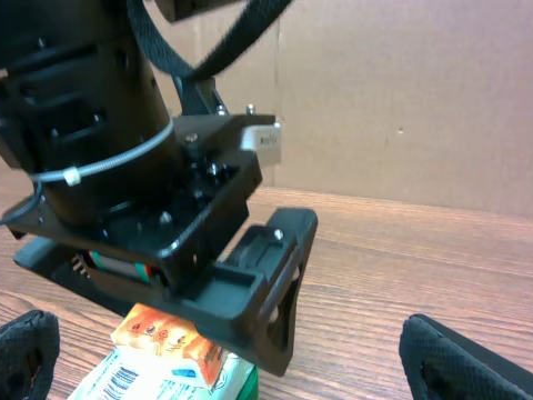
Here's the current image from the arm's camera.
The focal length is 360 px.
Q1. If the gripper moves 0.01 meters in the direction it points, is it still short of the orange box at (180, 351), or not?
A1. Yes

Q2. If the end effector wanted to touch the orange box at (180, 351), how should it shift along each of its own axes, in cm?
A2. Left by 1.8 centimeters, down by 3.7 centimeters, forward by 2.6 centimeters

